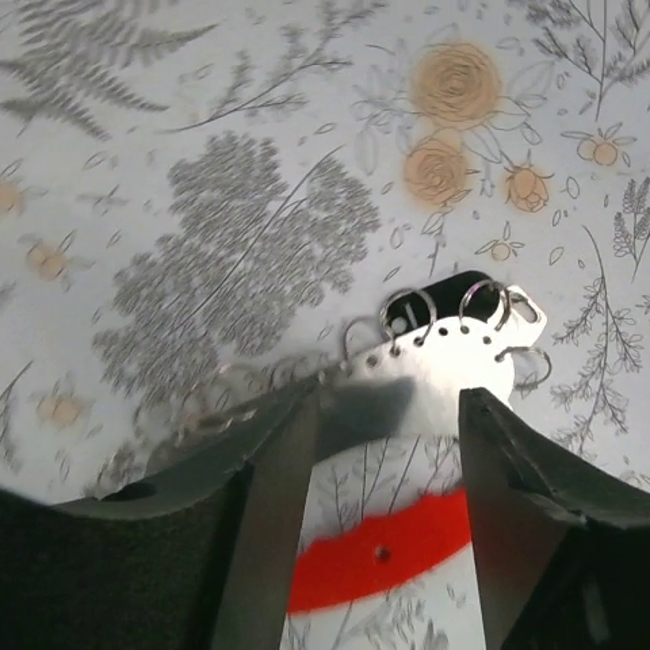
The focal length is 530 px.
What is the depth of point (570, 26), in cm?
23.2
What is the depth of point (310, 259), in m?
0.219
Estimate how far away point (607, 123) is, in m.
0.228
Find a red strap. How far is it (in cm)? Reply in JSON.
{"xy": [355, 565], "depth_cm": 20.4}
